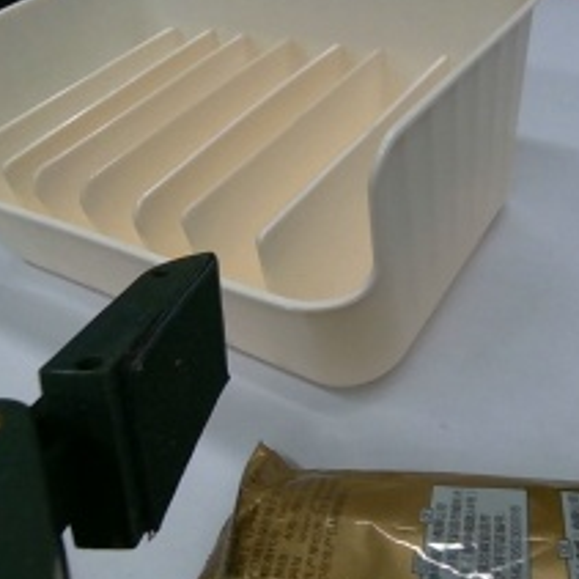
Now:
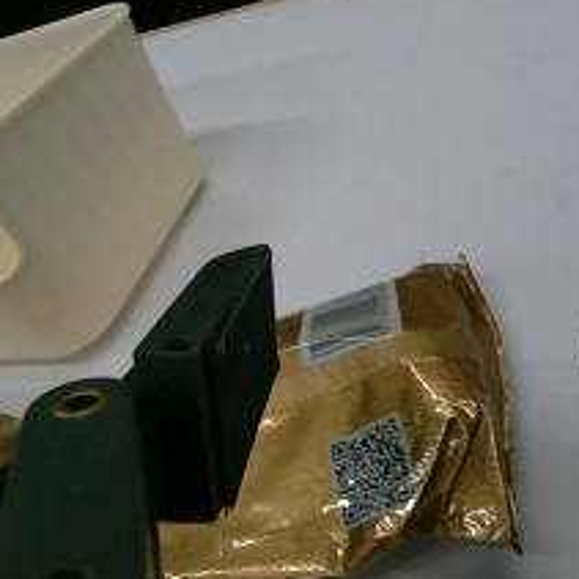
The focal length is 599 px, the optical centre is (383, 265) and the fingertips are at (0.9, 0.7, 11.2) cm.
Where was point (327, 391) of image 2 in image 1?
out of view
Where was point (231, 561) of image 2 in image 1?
out of view
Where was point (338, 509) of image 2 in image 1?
out of view
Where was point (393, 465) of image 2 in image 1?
out of view
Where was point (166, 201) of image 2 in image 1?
[476, 226]
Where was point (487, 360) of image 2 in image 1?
out of view
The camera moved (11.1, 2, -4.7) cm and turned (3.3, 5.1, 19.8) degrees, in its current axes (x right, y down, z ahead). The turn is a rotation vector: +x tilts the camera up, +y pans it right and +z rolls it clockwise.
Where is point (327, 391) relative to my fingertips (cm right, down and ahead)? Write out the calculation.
Same point in image 1: out of view, so can't triangulate
Estimated depth: about 15.9 cm
Right of the camera = (x - centre x) * depth / focal length = (327 - 383) * 15.9 / 599 = -1.5 cm
Down from the camera = (y - centre y) * depth / focal length = (391 - 265) * 15.9 / 599 = 3.3 cm
Offset = (right, down, depth) - fingertips = (-1.5, 3.3, 15.9) - (0.9, 0.7, 11.2) = (-2.4, 2.6, 4.7) cm
Would closing now pinch that exact spot? no
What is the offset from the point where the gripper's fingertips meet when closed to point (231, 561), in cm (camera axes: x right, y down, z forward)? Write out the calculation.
Same point in image 1: out of view, so can't triangulate
Estimated depth: about 14.3 cm
Right of the camera = (x - centre x) * depth / focal length = (231 - 383) * 14.3 / 599 = -3.6 cm
Down from the camera = (y - centre y) * depth / focal length = (561 - 265) * 14.3 / 599 = 7.1 cm
Offset = (right, down, depth) - fingertips = (-3.6, 7.1, 14.3) - (0.9, 0.7, 11.2) = (-4.5, 6.4, 3.1) cm
Would closing now pinch that exact spot? no
